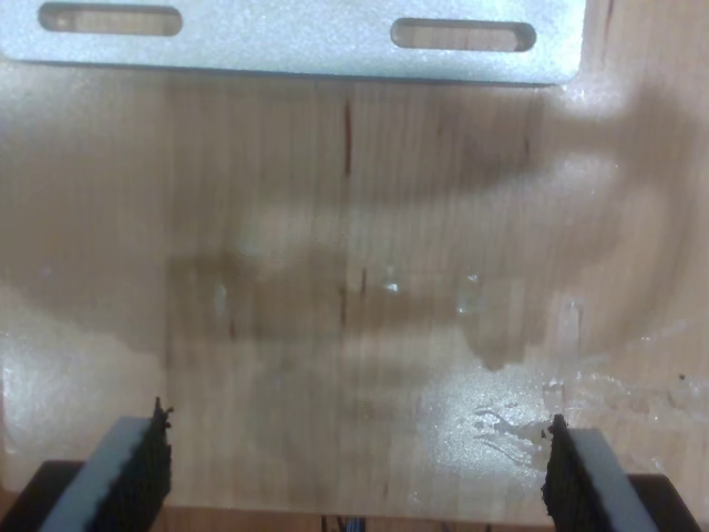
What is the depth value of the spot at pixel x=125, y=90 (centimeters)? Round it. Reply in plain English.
The spot at pixel x=125, y=90 lies at roughly 16 cm from the camera.

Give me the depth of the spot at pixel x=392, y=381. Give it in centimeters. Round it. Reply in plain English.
The camera sees the spot at pixel x=392, y=381 at a depth of 17 cm.

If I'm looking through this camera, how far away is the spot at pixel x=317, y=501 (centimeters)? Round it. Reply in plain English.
The estimated depth of the spot at pixel x=317, y=501 from the camera is 18 cm.

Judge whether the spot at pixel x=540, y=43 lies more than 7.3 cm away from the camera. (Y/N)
Y.

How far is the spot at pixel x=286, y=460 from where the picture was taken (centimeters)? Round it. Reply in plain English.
From the look of it, the spot at pixel x=286, y=460 is 18 cm from the camera.

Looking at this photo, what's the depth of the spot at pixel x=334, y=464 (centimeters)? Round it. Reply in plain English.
The camera's distance to the spot at pixel x=334, y=464 comes out to 18 cm.

